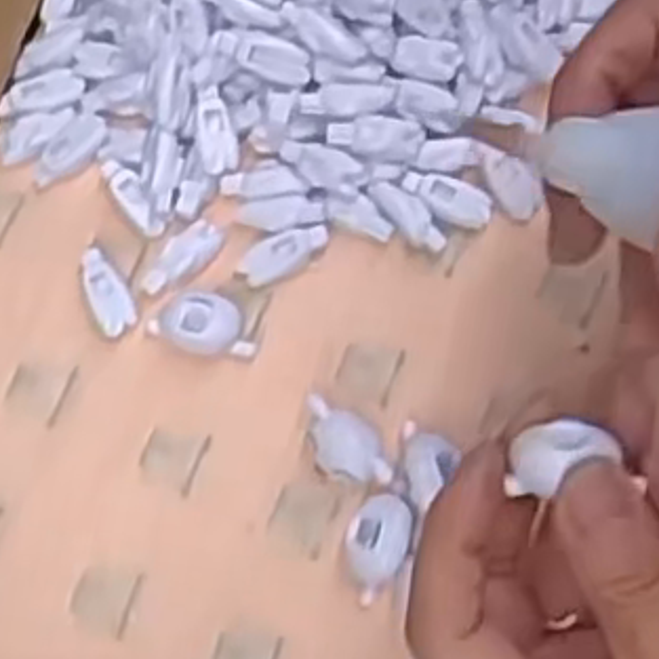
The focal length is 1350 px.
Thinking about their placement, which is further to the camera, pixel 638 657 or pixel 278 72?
pixel 278 72

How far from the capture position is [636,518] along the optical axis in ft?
0.960

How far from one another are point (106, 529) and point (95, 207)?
100 mm

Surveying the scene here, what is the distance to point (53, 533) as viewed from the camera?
1.330 ft

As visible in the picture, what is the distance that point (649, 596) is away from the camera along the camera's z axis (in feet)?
0.944

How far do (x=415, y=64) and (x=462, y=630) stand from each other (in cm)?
18.4

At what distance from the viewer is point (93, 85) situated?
1.425 feet

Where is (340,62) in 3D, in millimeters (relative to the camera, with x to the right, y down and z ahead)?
(3, -81, 404)

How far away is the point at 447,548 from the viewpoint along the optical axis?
0.985ft

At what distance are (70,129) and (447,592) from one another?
211 millimetres

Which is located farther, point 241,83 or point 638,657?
point 241,83

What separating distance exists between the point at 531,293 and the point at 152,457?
12.2 cm

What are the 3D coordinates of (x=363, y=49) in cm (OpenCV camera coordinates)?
(1.0, -8.4, 40.2)

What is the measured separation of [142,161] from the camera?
422 millimetres

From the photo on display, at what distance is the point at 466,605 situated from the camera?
0.294 meters

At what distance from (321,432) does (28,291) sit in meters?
0.108

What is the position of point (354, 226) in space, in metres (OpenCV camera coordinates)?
(0.008, -0.032, 0.412)

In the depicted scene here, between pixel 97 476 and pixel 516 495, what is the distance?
0.153 m

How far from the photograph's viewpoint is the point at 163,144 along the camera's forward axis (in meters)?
0.416

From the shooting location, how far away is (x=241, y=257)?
414mm
